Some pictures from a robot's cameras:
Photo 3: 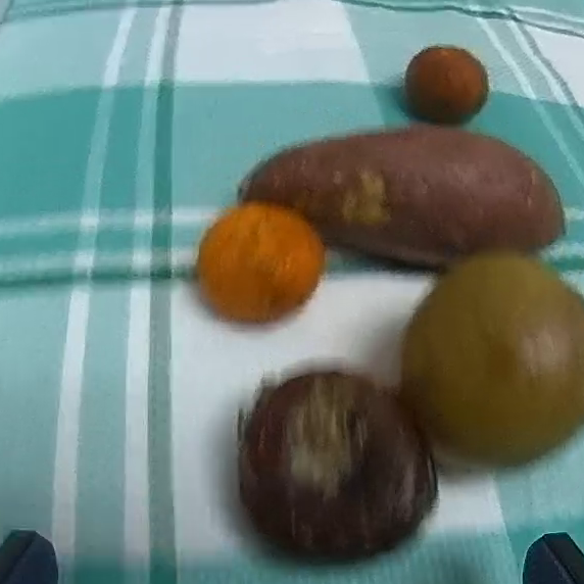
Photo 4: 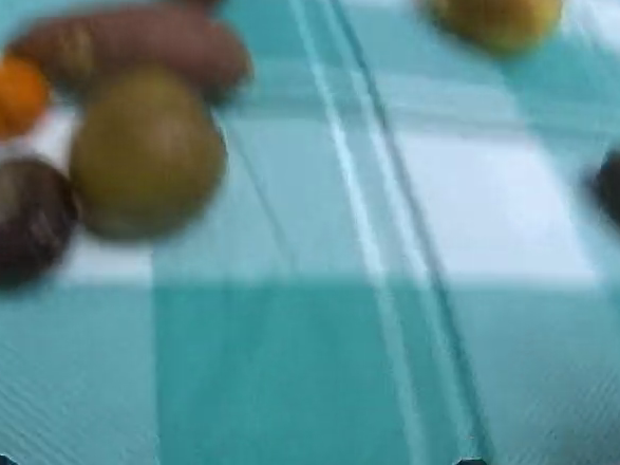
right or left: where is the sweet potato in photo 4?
left
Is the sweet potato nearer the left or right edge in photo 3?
right
